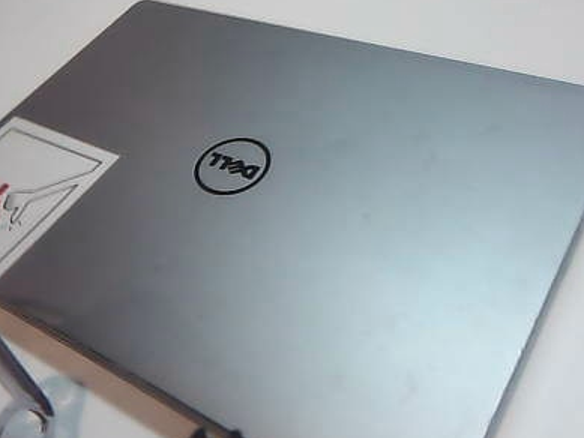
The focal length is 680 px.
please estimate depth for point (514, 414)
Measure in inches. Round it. 10 in
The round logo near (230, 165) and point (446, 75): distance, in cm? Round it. 12 cm
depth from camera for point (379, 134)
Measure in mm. 340 mm
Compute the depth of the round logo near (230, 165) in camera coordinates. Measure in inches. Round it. 14 in
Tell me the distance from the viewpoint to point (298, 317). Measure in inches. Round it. 11 in
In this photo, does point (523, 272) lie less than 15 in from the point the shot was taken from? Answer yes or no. Yes
